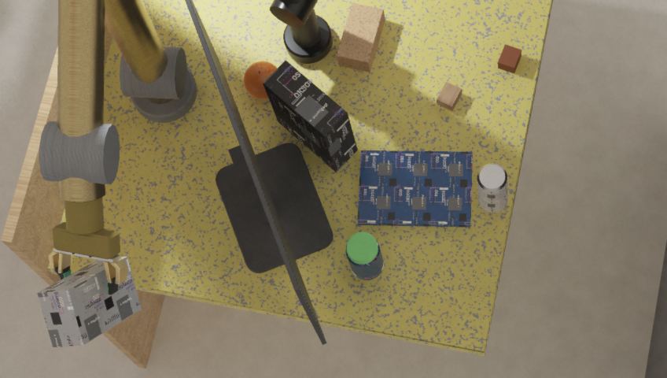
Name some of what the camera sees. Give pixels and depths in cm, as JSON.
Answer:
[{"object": "can", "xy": [492, 187], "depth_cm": 269.9}, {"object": "jar", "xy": [364, 256], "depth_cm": 270.3}]

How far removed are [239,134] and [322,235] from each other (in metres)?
0.442

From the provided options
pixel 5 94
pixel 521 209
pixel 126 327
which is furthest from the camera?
pixel 5 94

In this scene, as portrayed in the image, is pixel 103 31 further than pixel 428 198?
No

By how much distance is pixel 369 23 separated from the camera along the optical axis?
291.9cm

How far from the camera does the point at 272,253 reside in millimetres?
2835

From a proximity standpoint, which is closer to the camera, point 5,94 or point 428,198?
point 428,198

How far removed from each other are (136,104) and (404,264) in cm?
59.8

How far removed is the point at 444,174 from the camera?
111.99 inches

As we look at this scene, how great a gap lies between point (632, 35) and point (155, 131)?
140.1 centimetres

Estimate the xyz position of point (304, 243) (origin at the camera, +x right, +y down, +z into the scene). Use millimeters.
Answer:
(-53, 100, 2834)

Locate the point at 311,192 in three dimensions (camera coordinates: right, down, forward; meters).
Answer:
(-0.042, 0.007, 2.865)

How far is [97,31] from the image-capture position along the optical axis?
7.883ft

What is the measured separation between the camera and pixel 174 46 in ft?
9.847

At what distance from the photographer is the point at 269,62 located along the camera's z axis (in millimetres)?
2916

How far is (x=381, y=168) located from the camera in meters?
2.862

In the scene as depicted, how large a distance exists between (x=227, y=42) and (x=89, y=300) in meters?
0.707

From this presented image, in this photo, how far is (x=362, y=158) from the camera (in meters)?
2.872
